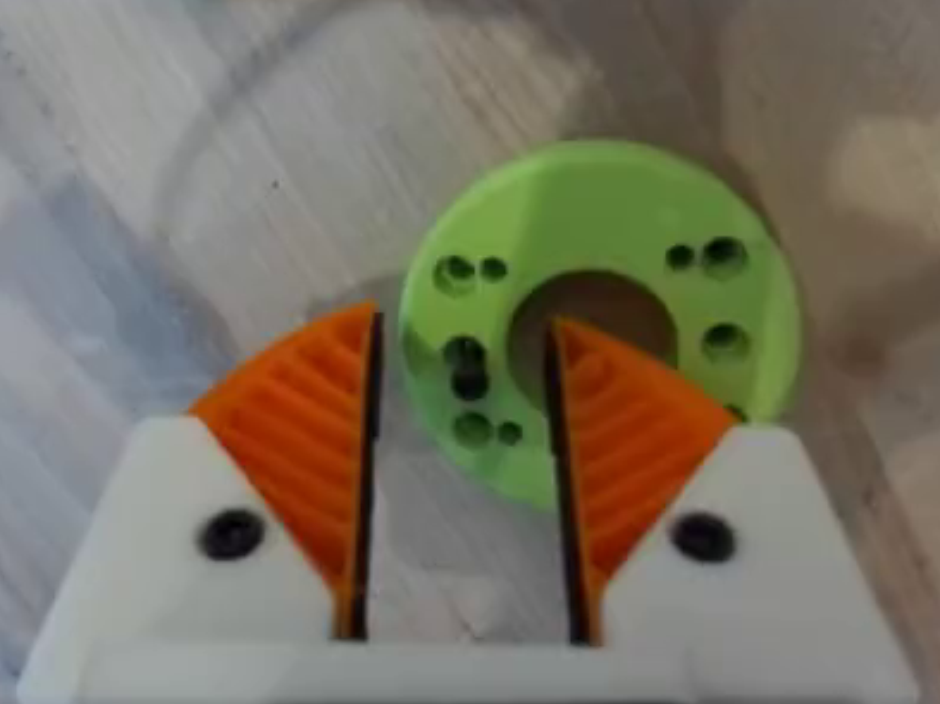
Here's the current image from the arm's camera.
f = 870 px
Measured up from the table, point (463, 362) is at 2.5 cm.
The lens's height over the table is 20.1 cm.
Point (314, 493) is 11.4 cm above the table.
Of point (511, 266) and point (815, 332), point (815, 332) is lower.
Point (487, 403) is 2.6 cm above the table.
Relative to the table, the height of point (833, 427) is 0.0 cm.
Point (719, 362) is 1.6 cm above the table.
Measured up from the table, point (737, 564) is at 12.0 cm.
